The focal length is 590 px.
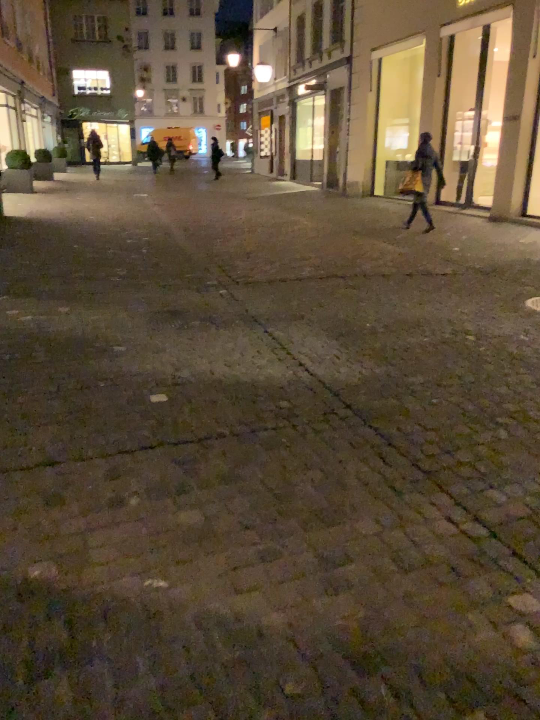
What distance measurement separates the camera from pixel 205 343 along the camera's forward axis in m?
4.10

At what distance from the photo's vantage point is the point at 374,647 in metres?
1.62

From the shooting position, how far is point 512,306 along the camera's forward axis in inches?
191

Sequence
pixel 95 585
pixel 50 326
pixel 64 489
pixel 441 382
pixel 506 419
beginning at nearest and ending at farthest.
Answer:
pixel 95 585, pixel 64 489, pixel 506 419, pixel 441 382, pixel 50 326

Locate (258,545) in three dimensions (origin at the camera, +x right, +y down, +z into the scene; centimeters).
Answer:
(-3, 66, 203)

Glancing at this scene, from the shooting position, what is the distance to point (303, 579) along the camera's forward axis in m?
1.88

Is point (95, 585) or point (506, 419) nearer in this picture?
point (95, 585)

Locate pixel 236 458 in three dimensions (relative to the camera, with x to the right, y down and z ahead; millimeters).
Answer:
(-144, 470, 2625)

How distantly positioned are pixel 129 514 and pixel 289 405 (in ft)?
3.94

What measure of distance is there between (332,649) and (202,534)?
0.64 meters

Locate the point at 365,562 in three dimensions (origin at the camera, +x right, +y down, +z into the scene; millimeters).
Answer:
(320, 696, 1965)

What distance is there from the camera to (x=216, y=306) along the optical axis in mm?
4945

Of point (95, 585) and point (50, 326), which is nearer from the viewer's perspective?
point (95, 585)

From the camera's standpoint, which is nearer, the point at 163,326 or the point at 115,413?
the point at 115,413

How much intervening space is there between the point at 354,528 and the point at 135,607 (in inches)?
32.1

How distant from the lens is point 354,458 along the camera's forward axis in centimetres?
264

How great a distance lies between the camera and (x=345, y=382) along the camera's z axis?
3.45 m

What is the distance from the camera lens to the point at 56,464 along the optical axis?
2535 millimetres

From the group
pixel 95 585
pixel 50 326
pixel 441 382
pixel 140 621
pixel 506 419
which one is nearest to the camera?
pixel 140 621

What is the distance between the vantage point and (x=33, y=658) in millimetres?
1566

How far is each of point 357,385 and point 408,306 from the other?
5.74 feet

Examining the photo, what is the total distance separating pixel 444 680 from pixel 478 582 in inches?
17.0

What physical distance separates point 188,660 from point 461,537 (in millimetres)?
1055
